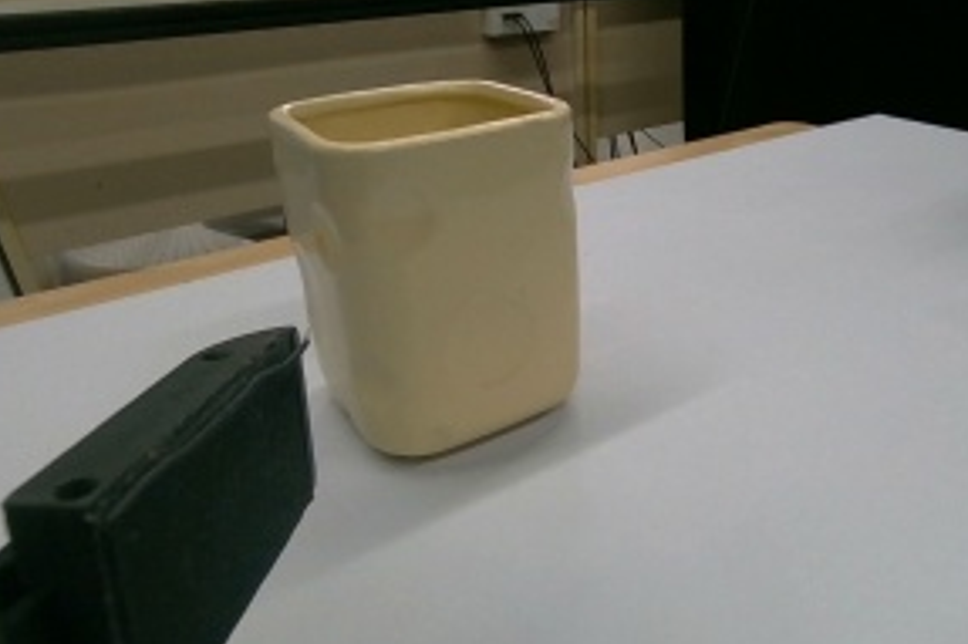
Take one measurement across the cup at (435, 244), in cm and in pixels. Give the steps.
Actual span ≈ 13.4 cm
Opposite edges: (416, 86), (461, 448)
Span in pixels = sqrt((461 - 416)^2 + (448 - 86)^2) = 365 px
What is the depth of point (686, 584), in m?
0.20
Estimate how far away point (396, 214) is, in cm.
20.4
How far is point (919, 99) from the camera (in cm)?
131.6
